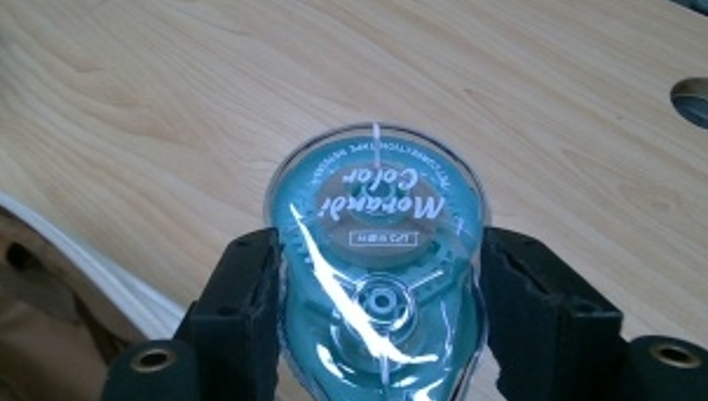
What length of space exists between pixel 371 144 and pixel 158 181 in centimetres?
23.6

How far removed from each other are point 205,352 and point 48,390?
0.213m

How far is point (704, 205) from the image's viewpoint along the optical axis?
299mm

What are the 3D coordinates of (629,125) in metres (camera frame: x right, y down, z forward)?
(0.175, -0.048, 0.333)

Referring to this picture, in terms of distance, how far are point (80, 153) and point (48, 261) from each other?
16.4 cm

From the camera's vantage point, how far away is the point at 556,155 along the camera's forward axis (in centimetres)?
31.9

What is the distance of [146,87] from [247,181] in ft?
0.377

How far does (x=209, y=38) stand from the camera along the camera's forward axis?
0.384 metres

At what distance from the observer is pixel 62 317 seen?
23.9 cm

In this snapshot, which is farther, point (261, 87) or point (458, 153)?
point (261, 87)

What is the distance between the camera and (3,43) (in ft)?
1.266

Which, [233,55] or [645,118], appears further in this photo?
[233,55]

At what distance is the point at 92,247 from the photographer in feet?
0.924

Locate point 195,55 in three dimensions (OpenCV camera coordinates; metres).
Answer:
(-0.115, -0.105, 0.373)

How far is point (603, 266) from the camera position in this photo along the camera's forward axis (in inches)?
10.90

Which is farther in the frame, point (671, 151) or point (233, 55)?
point (233, 55)

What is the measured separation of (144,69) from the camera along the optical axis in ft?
1.199

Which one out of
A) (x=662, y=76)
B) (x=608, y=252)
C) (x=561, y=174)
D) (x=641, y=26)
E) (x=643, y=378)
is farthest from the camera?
(x=641, y=26)

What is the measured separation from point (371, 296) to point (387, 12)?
35.0cm

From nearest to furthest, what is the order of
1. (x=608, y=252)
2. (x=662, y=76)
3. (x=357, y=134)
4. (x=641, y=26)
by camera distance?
(x=357, y=134) < (x=608, y=252) < (x=662, y=76) < (x=641, y=26)

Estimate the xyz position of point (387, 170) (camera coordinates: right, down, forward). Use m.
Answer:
(0.007, -0.006, 0.101)

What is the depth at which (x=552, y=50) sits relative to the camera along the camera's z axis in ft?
1.225

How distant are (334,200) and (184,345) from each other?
0.042 meters
